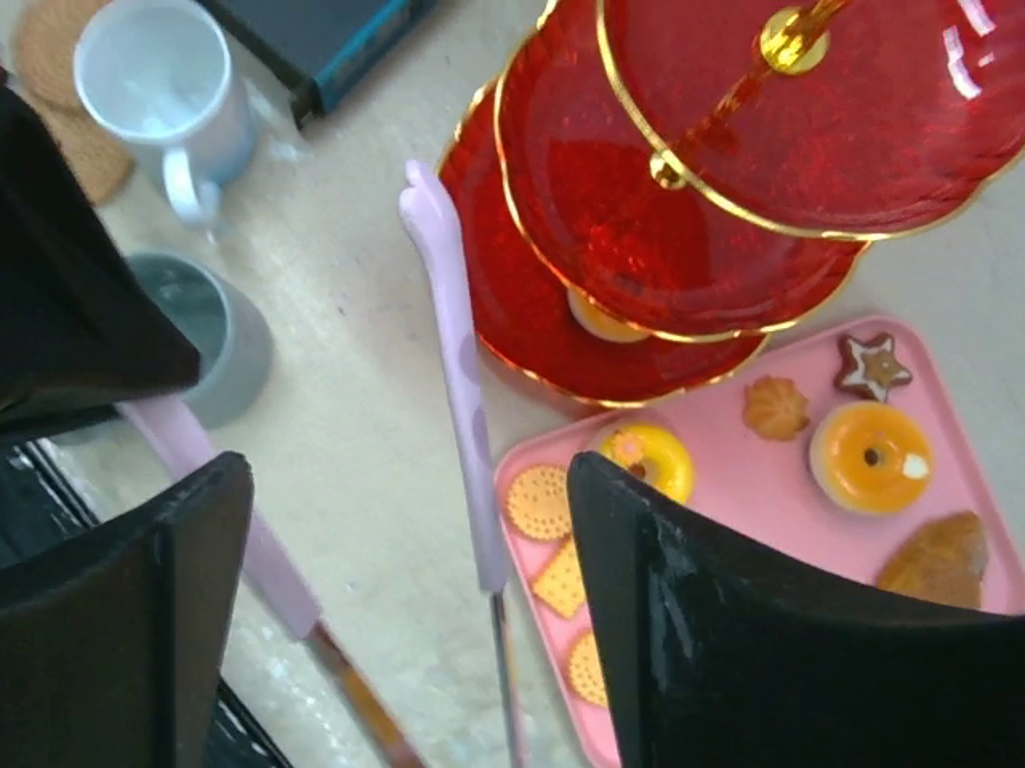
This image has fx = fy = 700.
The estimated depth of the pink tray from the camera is 17.7 inches.
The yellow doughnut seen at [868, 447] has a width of 2.8 inches.
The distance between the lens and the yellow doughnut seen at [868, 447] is 16.8 inches.
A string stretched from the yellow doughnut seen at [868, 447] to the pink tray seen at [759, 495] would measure 2.7 inches.
